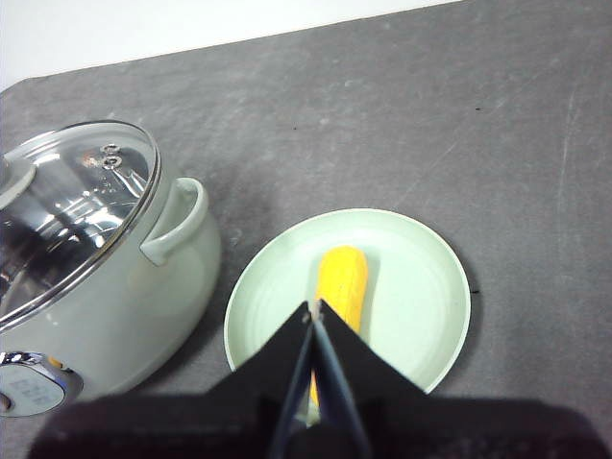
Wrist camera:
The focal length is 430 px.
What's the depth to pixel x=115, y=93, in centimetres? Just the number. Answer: 82.1
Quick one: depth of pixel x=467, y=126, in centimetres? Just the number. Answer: 47.7
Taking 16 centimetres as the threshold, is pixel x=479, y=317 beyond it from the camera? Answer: yep
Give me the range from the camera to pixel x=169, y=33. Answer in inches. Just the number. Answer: 33.3
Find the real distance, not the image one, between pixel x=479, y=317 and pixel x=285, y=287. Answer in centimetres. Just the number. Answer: 16.7
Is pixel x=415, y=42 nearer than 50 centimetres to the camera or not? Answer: nope
